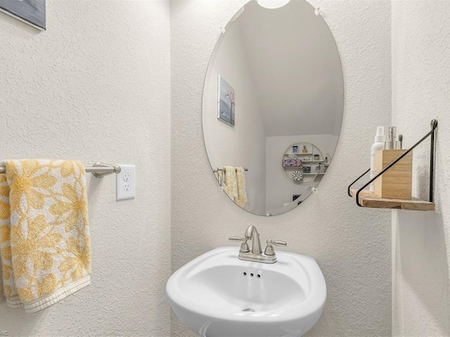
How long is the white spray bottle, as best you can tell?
about 0.154 m
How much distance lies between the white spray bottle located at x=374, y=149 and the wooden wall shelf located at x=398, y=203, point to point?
about 0.182 m
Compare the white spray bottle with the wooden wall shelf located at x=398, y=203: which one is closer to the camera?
the wooden wall shelf
